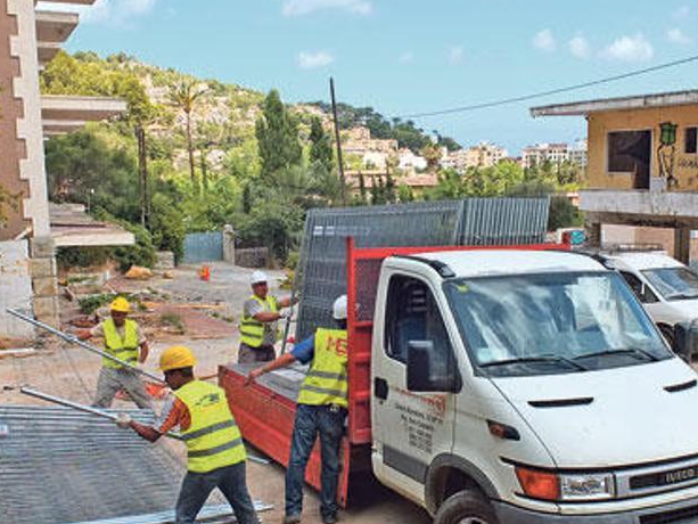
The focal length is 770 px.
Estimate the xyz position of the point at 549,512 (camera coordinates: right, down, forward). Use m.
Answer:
(1.08, 1.35, 4.17)

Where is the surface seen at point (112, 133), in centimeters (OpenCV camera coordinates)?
(-1714, -927, 5561)

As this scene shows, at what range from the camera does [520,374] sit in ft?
15.3

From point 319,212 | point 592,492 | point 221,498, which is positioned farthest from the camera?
point 319,212

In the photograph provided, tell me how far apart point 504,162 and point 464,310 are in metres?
59.6

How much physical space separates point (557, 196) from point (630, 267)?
3268cm

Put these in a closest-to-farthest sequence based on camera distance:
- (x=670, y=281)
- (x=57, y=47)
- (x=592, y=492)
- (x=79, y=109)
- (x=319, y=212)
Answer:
(x=592, y=492) < (x=319, y=212) < (x=670, y=281) < (x=79, y=109) < (x=57, y=47)

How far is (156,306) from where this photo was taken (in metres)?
21.5

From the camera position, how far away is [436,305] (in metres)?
5.18

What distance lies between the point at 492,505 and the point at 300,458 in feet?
6.42

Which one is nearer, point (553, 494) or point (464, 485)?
point (553, 494)

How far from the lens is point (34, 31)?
1516cm

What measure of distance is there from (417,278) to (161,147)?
74179 mm

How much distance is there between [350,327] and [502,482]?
1830 mm

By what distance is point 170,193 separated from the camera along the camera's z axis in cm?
5099

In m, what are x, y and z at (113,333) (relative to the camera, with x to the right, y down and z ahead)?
(-2.46, 0.74, 8.05)

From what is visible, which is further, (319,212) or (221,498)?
(319,212)

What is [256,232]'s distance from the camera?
44.0m

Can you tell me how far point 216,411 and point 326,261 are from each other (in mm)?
2930

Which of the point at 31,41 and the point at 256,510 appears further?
the point at 31,41

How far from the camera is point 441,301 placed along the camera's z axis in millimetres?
5123

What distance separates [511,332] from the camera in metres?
4.96

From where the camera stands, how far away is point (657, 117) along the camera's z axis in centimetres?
2089
